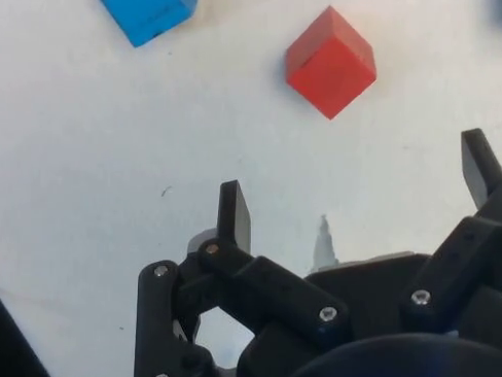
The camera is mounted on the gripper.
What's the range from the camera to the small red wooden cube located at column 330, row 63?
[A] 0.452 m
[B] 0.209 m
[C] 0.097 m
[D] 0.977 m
[A] 0.452 m
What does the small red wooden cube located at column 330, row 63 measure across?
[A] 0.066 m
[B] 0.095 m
[A] 0.066 m
